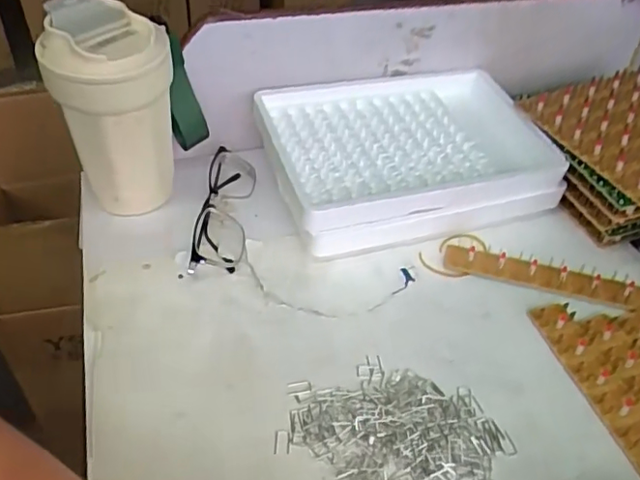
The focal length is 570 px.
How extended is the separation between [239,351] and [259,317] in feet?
0.10

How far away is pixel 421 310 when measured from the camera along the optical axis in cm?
42.9

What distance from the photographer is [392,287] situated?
1.456 feet

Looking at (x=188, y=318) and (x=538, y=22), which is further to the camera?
(x=538, y=22)

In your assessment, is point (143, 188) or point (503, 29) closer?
point (143, 188)

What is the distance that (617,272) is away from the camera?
46.0cm

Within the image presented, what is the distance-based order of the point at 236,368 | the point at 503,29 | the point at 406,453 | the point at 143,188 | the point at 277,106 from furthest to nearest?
the point at 503,29, the point at 277,106, the point at 143,188, the point at 236,368, the point at 406,453

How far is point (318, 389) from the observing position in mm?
376

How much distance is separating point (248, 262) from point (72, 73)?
0.598ft

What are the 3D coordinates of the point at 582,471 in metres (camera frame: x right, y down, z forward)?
(0.156, 0.138, 0.342)

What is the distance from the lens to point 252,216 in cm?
49.7

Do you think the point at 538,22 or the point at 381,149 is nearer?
the point at 381,149

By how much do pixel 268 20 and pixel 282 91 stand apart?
0.06m

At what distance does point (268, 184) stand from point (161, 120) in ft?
0.42

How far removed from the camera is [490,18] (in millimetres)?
566

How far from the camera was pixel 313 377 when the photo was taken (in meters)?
0.38

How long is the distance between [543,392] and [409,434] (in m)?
0.10

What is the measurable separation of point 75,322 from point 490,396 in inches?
23.77

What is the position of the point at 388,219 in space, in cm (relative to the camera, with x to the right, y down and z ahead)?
(5.3, -1.6, 45.1)

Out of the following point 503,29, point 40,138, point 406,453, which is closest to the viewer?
point 406,453

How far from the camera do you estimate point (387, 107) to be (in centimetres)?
54.0

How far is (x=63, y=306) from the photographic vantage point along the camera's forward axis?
76.0 centimetres

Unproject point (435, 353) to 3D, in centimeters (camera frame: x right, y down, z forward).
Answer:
(8.1, 7.9, 40.1)
